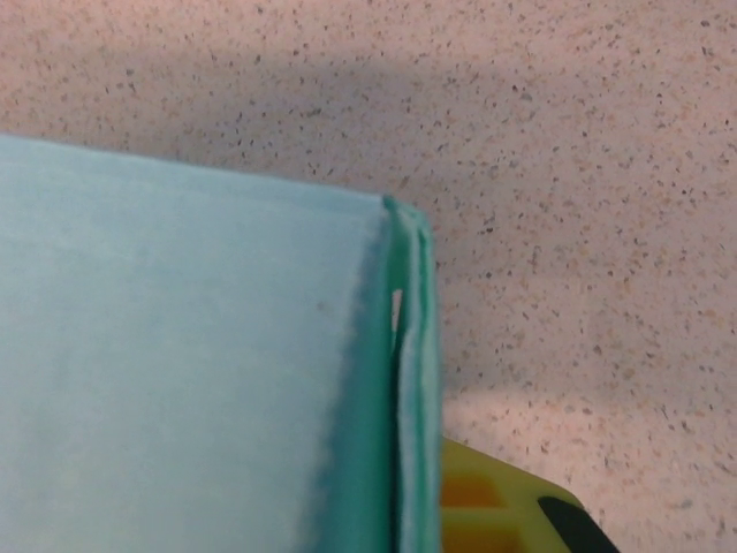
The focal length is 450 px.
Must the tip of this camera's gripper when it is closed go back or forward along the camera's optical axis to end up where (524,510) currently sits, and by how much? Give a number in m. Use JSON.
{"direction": "back", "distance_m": 0.033}

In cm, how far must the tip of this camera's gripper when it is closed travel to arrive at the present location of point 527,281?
12.0

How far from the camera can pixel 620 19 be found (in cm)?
21.5

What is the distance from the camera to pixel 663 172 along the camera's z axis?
0.194 m

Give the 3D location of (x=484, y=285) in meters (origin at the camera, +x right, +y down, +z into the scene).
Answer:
(0.048, 0.002, 0.190)

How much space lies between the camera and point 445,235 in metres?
0.198

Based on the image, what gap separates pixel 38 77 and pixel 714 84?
344 mm

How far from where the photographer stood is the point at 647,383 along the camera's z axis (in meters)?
0.173

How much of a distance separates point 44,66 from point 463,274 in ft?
0.846

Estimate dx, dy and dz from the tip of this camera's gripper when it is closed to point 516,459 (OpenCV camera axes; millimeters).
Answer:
(55, 34, 79)

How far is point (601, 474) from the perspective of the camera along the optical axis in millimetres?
167

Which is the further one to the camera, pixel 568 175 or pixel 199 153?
pixel 199 153

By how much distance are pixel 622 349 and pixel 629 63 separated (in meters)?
0.134

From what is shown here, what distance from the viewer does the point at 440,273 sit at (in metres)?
0.194

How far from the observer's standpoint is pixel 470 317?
0.187 meters

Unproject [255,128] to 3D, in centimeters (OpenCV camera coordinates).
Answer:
(-5.7, -7.6, 22.3)

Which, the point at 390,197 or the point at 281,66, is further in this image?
the point at 281,66

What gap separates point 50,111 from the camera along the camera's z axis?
0.241 meters

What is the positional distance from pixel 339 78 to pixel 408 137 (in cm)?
4.9

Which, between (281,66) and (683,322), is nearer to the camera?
(683,322)

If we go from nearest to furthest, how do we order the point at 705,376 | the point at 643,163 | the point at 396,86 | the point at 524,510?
the point at 524,510 → the point at 705,376 → the point at 643,163 → the point at 396,86

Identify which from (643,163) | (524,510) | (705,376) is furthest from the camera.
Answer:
(643,163)

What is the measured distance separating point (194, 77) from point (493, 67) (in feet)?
0.504

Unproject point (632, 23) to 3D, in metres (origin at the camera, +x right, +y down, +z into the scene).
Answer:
(0.126, -0.124, 0.214)

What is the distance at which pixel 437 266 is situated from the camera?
19.4 cm

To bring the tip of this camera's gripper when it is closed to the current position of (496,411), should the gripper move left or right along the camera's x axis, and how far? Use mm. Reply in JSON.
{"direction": "right", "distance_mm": 48}

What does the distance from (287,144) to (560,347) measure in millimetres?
154
